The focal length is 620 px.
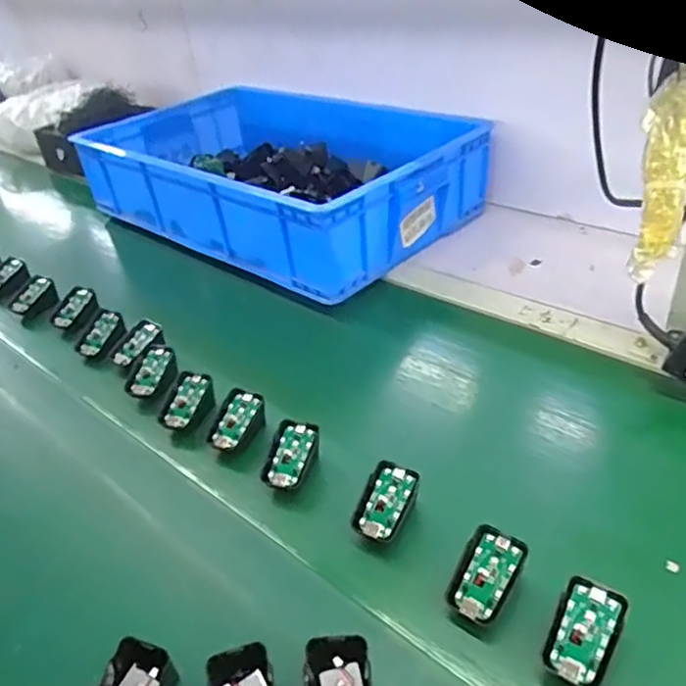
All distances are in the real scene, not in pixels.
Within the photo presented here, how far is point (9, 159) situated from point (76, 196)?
0.27 meters

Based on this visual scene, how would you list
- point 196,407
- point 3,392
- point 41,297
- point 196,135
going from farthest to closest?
point 196,135
point 41,297
point 3,392
point 196,407

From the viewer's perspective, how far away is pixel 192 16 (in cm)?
127.9

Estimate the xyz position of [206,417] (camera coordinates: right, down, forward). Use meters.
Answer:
(-0.149, 0.082, 0.674)

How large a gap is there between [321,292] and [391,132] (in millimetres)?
507

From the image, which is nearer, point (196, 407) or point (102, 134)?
point (196, 407)

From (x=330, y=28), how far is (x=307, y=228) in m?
0.76

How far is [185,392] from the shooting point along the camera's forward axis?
0.69m

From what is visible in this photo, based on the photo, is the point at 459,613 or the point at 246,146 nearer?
the point at 459,613

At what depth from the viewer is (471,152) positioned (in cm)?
94.8

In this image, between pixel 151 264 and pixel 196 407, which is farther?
pixel 151 264

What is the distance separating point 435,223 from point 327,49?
0.64 metres

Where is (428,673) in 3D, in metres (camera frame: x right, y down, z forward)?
(0.062, 0.238, 0.444)

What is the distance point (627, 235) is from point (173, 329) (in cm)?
74.6

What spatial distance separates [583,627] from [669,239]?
1.043 ft

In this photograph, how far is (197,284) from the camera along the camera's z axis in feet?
3.55

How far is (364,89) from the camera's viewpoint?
1392 millimetres

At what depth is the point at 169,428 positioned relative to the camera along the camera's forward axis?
68.5 cm

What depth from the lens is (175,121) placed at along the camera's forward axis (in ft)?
4.23

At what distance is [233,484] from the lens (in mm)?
627

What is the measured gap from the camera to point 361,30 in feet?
4.38

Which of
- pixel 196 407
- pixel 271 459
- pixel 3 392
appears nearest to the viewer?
pixel 271 459

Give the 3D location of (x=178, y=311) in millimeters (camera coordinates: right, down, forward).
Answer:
(-285, -55, 1072)
